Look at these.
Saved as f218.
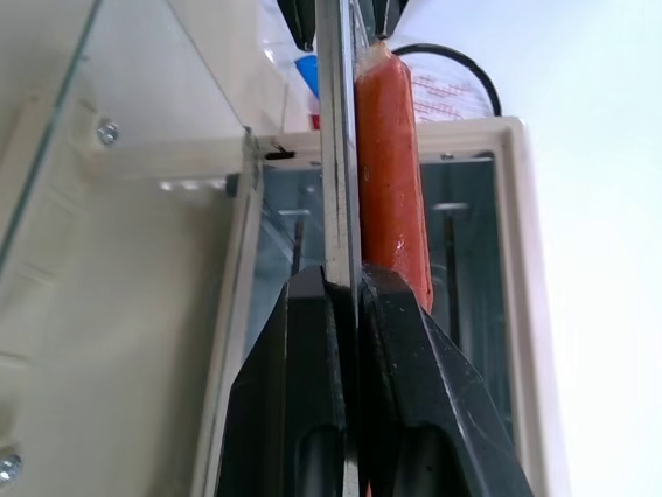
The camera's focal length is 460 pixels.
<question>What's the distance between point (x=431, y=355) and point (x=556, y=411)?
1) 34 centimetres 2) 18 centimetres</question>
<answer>2</answer>
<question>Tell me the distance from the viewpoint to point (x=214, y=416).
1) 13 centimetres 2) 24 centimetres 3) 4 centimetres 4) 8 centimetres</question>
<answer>2</answer>
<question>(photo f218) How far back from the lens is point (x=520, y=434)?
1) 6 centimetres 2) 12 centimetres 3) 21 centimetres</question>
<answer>3</answer>
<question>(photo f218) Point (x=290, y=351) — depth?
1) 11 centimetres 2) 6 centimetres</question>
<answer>2</answer>
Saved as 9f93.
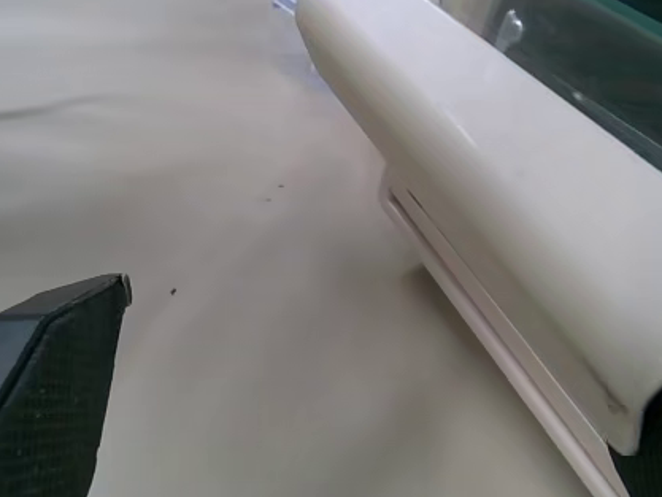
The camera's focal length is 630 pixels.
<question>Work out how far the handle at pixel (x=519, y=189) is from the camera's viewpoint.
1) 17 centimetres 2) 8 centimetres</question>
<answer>2</answer>
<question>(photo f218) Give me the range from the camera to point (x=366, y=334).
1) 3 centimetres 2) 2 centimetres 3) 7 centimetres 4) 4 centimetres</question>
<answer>3</answer>
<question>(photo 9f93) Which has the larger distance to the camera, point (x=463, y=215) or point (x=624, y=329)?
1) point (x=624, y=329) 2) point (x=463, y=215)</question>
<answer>2</answer>
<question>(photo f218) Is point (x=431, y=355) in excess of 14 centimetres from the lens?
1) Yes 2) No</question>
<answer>2</answer>
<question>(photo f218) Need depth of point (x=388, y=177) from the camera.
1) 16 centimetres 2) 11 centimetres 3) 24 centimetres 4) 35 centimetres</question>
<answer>2</answer>
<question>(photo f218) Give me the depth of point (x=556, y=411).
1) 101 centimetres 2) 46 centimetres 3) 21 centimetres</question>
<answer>3</answer>
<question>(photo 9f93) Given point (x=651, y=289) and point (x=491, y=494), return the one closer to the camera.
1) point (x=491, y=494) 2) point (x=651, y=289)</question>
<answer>2</answer>
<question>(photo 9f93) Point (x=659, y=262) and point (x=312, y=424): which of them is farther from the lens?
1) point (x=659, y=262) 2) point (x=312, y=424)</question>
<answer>2</answer>
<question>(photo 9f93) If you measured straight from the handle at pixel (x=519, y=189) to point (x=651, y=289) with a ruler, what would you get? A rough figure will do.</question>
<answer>2 centimetres.</answer>
